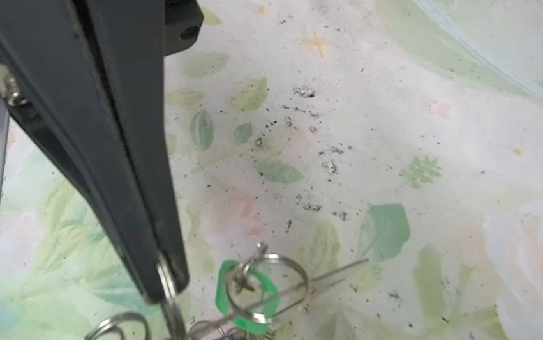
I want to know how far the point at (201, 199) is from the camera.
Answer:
Roughly 31.0cm.
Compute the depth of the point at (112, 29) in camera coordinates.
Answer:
Roughly 9.1cm.
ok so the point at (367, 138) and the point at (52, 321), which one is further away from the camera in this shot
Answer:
The point at (367, 138).
